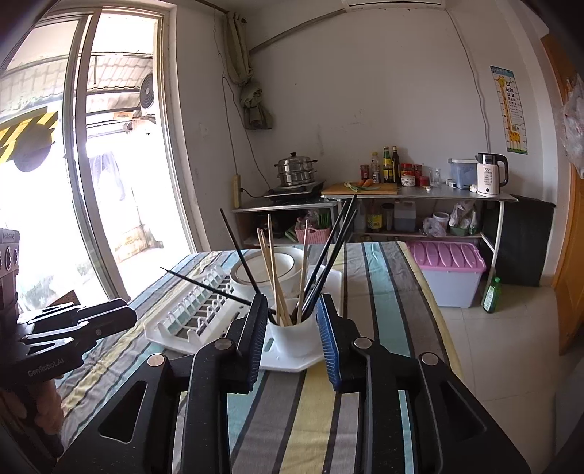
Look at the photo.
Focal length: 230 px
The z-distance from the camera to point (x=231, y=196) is 59.4 in.
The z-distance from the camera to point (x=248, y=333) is 3.4 in.
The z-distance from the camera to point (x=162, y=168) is 48.7 in.
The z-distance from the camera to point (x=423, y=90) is 42.5 in.
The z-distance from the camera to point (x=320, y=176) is 65.7 in.
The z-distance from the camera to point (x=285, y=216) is 62.0 in.
